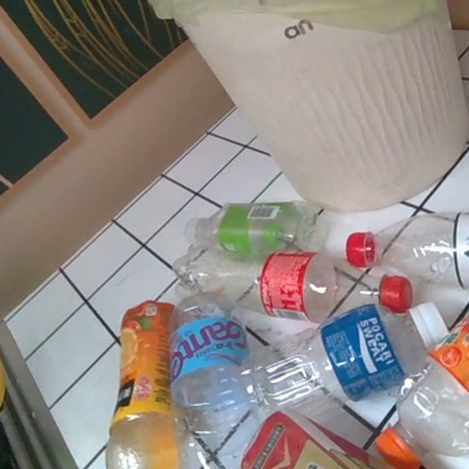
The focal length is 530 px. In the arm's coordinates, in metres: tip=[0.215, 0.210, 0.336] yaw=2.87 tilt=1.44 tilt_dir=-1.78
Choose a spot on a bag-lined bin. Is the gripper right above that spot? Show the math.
Bag-lined bin: pixel (342, 104)
Where the gripper would land: below the image
Offset right in the image ≈ 0.011 m
Offset up in the image ≈ 0.356 m
Image right, in the arm's axes = (cos(yaw), sin(yaw)) = (cos(2.87), sin(2.87)) = (-0.963, 0.268)
Image up, in the arm's axes = (-sin(yaw), cos(yaw)) = (-0.268, -0.963)
Move = offset right * image right + offset up * image up = 0.011 * (-0.963, 0.268) + 0.356 * (-0.268, -0.963) = (-0.106, -0.340) m
Goal = tip + move = (0.215, 0.210) + (-0.106, -0.340) = (0.109, -0.130) m
Distance to move = sqrt((-0.106)^2 + (-0.340)^2) = 0.356 m
Lined up (within 0.02 m)? 0.356 >= 0.02, so no
